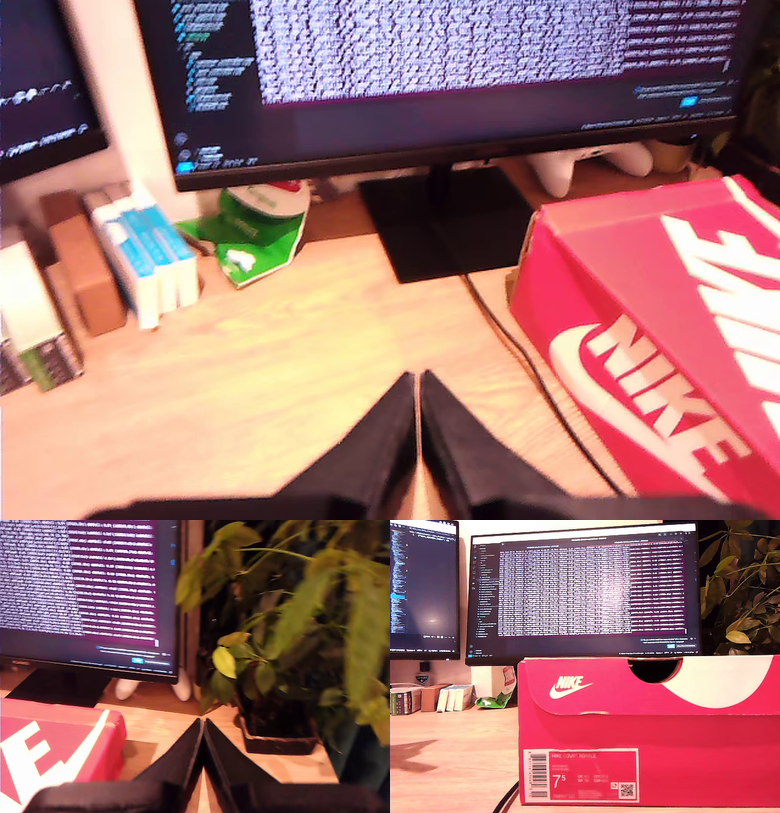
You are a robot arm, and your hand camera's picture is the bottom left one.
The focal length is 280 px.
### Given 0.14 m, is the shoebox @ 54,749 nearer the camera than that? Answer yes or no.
No

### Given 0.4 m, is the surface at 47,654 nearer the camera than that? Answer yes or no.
No

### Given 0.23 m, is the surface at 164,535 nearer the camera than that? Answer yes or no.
No

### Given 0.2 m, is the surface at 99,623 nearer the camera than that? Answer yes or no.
No

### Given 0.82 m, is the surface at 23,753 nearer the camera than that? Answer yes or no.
Yes

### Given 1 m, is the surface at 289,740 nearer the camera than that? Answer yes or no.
Yes

